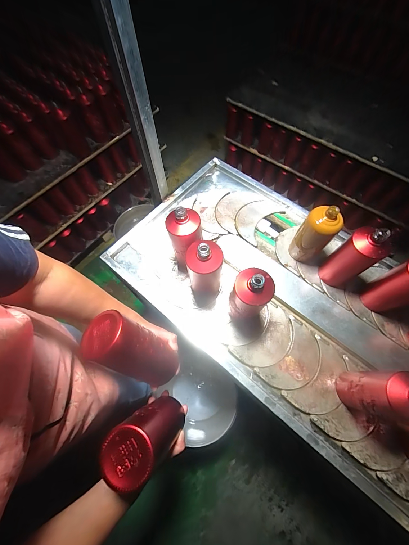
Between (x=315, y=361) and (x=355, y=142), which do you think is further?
(x=355, y=142)

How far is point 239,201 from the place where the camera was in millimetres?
757

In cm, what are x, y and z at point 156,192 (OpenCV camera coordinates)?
(-15.3, -25.4, 72.6)

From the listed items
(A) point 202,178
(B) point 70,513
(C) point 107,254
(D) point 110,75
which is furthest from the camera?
(D) point 110,75

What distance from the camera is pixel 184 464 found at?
871 mm

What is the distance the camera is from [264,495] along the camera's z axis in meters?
0.972

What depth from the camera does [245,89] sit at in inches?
46.19

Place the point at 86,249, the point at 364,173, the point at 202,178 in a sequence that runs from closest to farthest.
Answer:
the point at 202,178, the point at 364,173, the point at 86,249

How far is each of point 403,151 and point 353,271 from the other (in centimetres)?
94.1

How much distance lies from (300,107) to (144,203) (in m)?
1.041

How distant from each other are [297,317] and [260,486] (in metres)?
0.881

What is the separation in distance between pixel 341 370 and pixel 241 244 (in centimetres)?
41.2

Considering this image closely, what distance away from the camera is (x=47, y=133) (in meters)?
1.009

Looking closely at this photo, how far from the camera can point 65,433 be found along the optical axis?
440mm

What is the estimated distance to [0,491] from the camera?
7.85 inches

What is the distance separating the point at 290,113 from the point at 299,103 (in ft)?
0.199

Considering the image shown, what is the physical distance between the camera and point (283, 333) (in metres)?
0.589

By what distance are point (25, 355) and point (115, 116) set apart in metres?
1.166

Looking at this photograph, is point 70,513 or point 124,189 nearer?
point 70,513

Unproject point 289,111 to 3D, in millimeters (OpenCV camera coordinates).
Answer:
(491, -936, 1316)

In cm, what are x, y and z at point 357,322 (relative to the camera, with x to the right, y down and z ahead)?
(39.0, 12.8, 58.4)

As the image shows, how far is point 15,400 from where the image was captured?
0.236 meters
